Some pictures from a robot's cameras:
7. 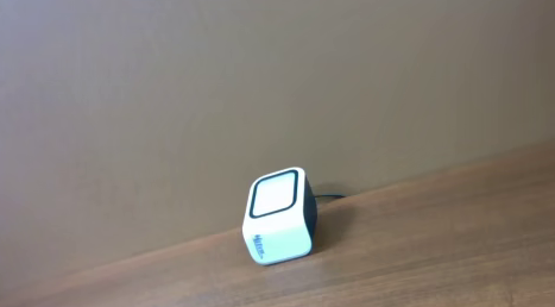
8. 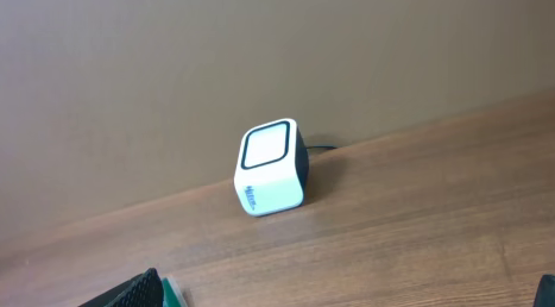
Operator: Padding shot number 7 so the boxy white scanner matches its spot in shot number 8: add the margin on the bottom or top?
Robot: bottom
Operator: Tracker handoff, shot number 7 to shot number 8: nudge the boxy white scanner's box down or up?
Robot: up
